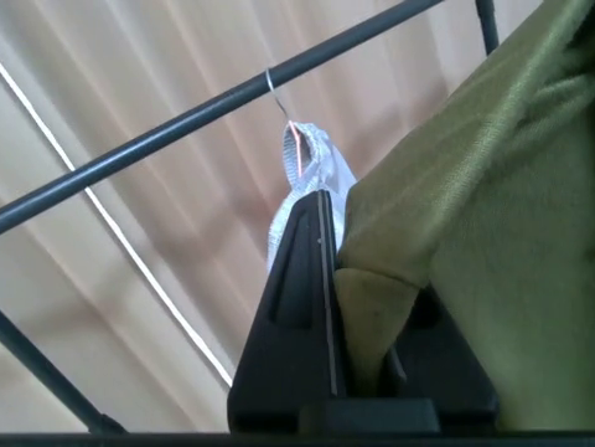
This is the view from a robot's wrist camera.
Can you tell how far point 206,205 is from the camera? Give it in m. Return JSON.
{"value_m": 0.781}

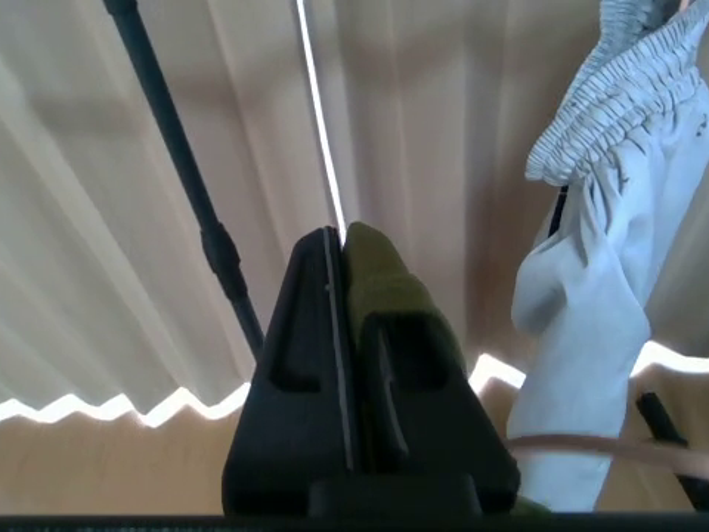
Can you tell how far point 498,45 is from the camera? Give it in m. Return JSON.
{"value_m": 0.649}

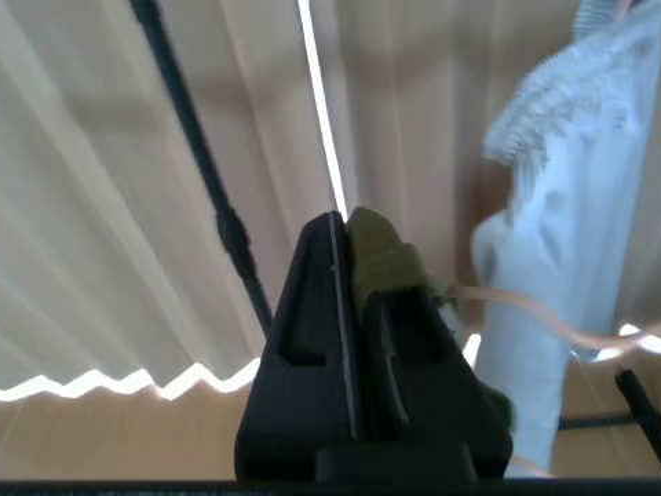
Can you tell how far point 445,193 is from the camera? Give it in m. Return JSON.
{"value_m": 0.831}

